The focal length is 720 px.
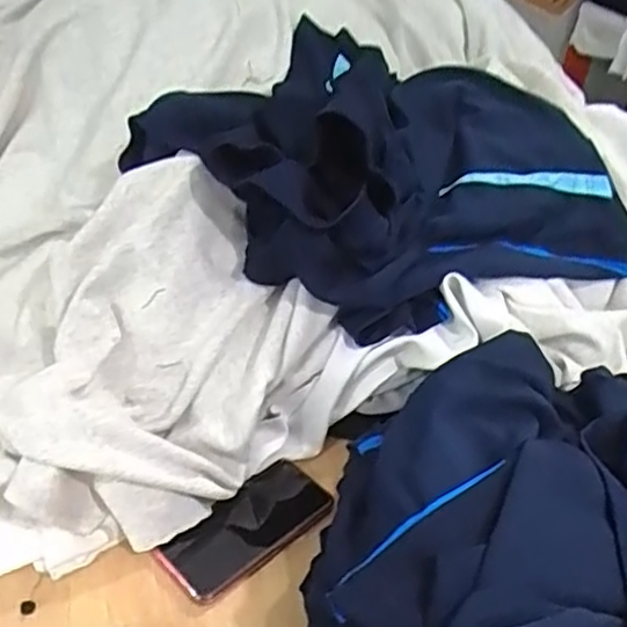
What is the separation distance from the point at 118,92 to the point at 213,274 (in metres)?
0.305

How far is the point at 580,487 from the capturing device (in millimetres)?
516

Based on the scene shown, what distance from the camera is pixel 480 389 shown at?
1.920 ft

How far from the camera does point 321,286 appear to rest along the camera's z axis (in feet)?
2.312

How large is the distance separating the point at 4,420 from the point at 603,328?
59.7 centimetres

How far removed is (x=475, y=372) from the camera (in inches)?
23.89

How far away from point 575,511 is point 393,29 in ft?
3.099

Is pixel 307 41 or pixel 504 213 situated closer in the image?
pixel 504 213

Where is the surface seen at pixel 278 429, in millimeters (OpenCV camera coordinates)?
(-34, 115, 718)

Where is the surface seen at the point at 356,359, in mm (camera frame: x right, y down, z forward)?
(44, 47, 728)

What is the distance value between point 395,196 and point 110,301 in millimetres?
299

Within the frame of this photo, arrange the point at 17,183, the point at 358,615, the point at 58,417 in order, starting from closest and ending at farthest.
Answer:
the point at 358,615
the point at 58,417
the point at 17,183

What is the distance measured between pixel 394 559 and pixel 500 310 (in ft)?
1.088

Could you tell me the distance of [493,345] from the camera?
654 millimetres

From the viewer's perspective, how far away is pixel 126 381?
0.681m

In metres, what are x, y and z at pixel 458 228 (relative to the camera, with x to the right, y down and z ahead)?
(0.155, -0.091, 0.765)

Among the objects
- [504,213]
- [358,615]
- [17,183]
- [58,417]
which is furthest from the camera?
[17,183]

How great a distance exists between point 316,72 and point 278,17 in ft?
0.336

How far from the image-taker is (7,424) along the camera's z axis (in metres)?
0.612

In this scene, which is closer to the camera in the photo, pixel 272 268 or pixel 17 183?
pixel 272 268

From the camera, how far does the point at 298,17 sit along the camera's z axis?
982 millimetres

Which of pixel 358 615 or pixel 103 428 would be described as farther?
pixel 103 428

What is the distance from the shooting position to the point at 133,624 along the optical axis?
605mm
